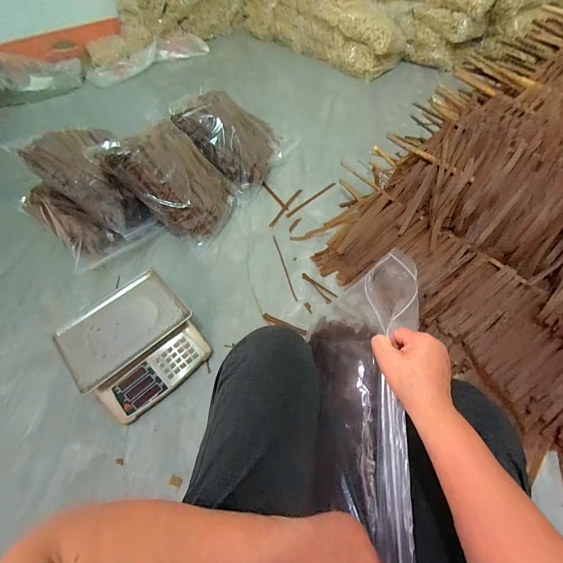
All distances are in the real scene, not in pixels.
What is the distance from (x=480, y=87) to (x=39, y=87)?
2.578 meters

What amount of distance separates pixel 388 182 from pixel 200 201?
28.71 inches

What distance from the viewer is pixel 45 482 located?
75.8 centimetres

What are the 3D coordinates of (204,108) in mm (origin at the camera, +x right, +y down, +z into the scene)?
(-313, -705, 1182)

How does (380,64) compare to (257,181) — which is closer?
(257,181)

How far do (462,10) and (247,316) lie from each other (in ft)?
7.092

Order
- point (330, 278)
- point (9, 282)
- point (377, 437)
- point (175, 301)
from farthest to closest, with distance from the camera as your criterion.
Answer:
1. point (9, 282)
2. point (330, 278)
3. point (175, 301)
4. point (377, 437)

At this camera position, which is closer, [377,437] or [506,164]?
[377,437]

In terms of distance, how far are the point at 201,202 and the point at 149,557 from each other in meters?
1.008

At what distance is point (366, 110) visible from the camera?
166.6 centimetres

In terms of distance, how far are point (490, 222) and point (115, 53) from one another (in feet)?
8.482

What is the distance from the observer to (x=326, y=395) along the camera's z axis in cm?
48.8

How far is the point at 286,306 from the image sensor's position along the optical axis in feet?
3.212

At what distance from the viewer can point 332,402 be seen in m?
0.482

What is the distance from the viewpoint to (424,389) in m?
0.311

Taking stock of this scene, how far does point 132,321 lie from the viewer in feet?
2.813

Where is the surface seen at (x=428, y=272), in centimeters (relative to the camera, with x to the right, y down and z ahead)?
(47.3, -2.9, 93.0)

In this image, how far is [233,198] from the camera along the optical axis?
123.9 cm

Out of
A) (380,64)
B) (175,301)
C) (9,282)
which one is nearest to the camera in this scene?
(175,301)

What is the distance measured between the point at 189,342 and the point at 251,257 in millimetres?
395

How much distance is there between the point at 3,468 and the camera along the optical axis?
29.77 inches

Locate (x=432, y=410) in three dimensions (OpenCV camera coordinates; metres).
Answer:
(0.156, 0.134, 0.301)

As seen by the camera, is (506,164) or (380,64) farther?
(380,64)
